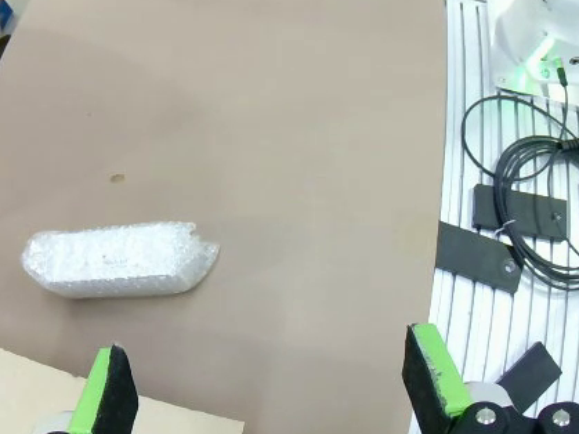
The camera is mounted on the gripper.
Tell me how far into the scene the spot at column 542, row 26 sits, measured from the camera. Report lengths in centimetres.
The camera sees the spot at column 542, row 26 at a depth of 64.9 cm.

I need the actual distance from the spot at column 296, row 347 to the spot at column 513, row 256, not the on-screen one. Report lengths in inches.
The spot at column 296, row 347 and the spot at column 513, row 256 are 13.6 in apart.

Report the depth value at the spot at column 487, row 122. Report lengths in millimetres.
Seen from the camera, the spot at column 487, row 122 lies at a depth of 720 mm.

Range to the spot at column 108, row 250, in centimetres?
The estimated depth of the spot at column 108, row 250 from the camera is 43.4 cm.

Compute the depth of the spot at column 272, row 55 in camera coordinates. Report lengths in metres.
Looking through the camera, the spot at column 272, row 55 is about 0.587 m away.

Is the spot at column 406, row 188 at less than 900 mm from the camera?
Yes

